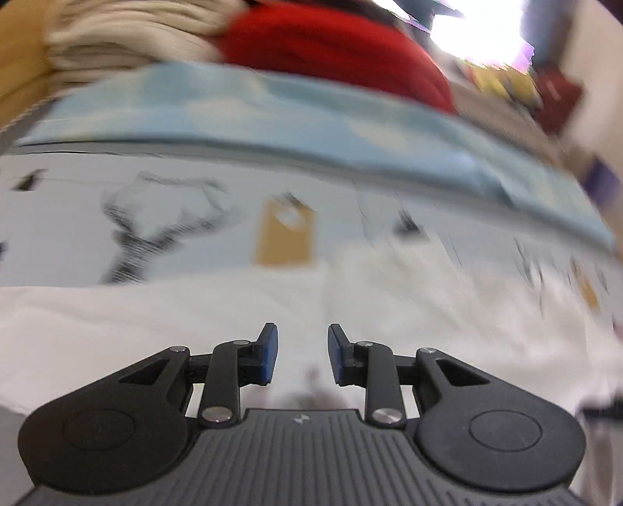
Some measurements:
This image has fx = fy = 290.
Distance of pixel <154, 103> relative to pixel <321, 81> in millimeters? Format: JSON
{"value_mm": 327}
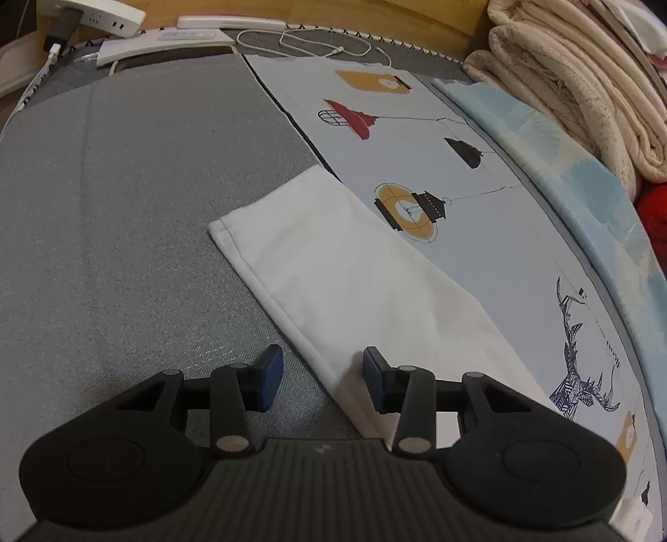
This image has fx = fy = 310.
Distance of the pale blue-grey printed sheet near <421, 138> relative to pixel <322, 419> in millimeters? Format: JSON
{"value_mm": 328}
